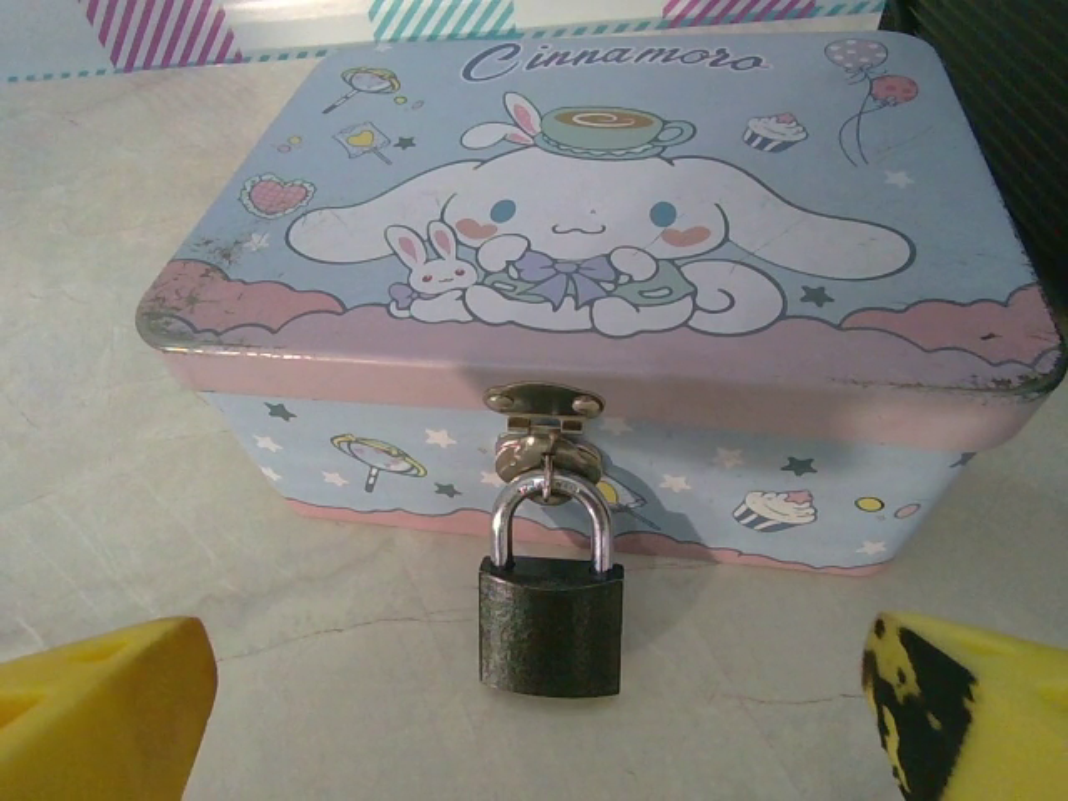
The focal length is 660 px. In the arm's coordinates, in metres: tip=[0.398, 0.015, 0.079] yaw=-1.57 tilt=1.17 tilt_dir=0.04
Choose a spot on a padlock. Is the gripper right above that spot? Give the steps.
Padlock: pixel (551, 626)
Going straight down, the gripper lands at: (559, 758)
Gap right in the picture ≈ 0.000 m
Gap up in the picture ≈ 0.022 m
Picture right, in the arm's axes = (cos(yaw), sin(yaw)) = (cos(-1.57), sin(-1.57)) = (0.001, -1.000)
Picture up, in the arm's axes = (-sin(yaw), cos(yaw)) = (1.000, 0.001)
Move = gap right × picture right + gap up × picture up = 0.000 × (0.001, -1.000) + 0.022 × (1.000, 0.001) = (0.022, 0.000) m
Target = tip + move = (0.398, 0.015) + (0.022, 0.000) = (0.420, 0.015) m
Length of the move = √(0.022² + 0.000²) = 0.022 m
Lined up (within 0.02 m)? 0.022 ≥ 0.02, so no
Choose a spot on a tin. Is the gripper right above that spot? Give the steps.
Tin: pixel (336, 426)
Going straight down, the gripper lands at: (559, 758)
Gap right in the picture ≈ -0.045 m
Gap up in the picture ≈ 0.057 m
Picture right, in the arm's axes = (cos(yaw), sin(yaw)) = (cos(-1.57), sin(-1.57)) = (0.001, -1.000)
Picture up, in the arm's axes = (-sin(yaw), cos(yaw)) = (1.000, 0.001)
Move = gap right × picture right + gap up × picture up = -0.045 × (0.001, -1.000) + 0.057 × (1.000, 0.001) = (0.057, 0.045) m
Target = tip + move = (0.398, 0.015) + (0.057, 0.045) = (0.455, 0.060) m
Length of the move = √(0.057² + 0.045²) = 0.073 m
Lined up (within 0.02 m)? 0.073 ≥ 0.02, so no
